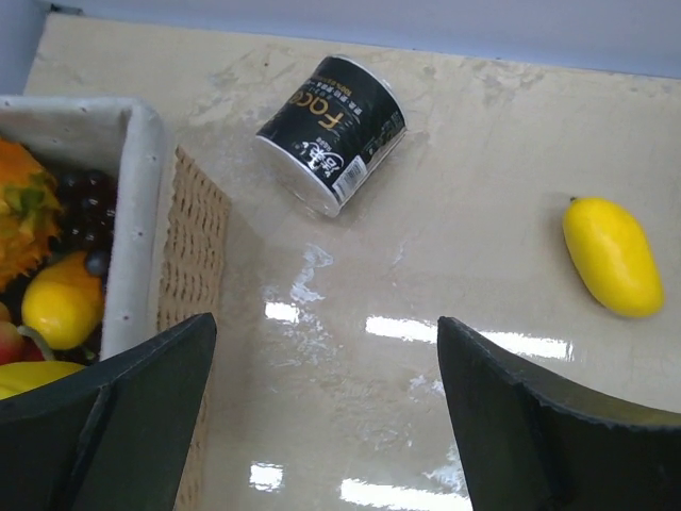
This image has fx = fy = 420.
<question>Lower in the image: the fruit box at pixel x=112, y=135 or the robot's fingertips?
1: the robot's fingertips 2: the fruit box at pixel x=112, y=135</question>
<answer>1</answer>
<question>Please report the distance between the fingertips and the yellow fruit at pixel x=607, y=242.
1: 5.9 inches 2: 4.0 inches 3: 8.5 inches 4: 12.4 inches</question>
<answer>4</answer>
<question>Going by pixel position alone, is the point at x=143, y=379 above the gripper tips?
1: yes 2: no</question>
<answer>2</answer>
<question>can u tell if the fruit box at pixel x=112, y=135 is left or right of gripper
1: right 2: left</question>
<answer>2</answer>
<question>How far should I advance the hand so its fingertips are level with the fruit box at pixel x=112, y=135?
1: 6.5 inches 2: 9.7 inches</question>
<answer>1</answer>
